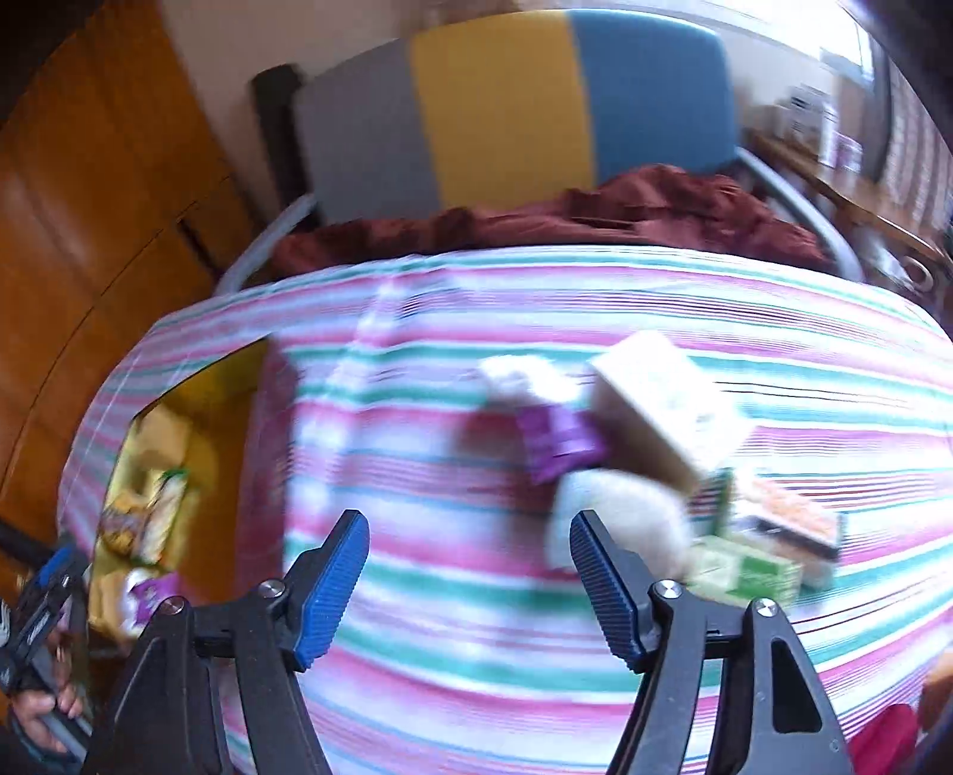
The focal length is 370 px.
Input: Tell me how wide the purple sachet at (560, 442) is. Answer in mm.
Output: Approx. 42 millimetres.
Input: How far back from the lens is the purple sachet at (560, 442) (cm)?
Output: Approx. 19.6 centimetres.
